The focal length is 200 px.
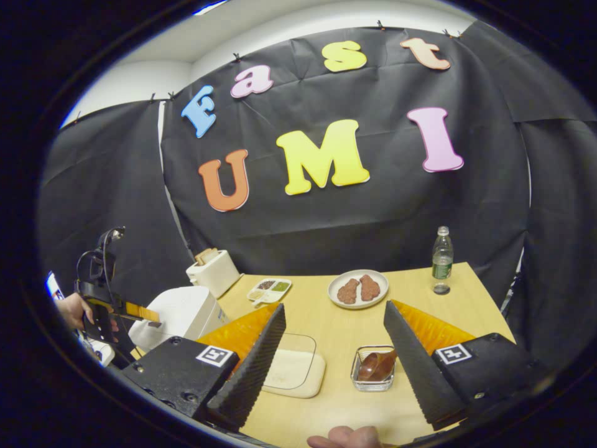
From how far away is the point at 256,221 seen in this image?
2.991 ft

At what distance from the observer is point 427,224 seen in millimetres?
645

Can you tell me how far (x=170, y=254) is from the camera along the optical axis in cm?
92.8

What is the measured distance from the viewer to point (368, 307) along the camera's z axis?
50.7cm

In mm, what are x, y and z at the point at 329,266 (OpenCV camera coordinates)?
(131, 207, 832)

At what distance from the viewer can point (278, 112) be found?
772 millimetres

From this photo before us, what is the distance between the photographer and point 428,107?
535 mm

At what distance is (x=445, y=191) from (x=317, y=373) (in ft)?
2.517

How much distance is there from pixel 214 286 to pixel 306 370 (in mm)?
560

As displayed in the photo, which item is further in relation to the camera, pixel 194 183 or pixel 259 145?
pixel 194 183

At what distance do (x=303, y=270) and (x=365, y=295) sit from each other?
37.9 cm

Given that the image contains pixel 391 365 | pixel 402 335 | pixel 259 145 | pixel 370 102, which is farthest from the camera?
pixel 259 145

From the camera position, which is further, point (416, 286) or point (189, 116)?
point (189, 116)

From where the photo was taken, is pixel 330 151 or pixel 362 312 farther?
pixel 330 151

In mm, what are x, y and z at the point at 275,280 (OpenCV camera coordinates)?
(-101, 262, 790)

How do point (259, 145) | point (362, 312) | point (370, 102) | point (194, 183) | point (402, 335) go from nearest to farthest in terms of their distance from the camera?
point (402, 335) < point (362, 312) < point (370, 102) < point (259, 145) < point (194, 183)

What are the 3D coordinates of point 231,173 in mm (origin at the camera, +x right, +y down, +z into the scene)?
(-328, -269, 902)

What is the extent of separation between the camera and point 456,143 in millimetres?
524

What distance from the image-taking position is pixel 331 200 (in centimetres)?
77.2

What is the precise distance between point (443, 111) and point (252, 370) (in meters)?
0.927

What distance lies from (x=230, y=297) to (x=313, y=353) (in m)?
0.479

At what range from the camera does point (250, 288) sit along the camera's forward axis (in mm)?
794

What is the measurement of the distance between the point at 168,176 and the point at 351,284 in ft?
3.597
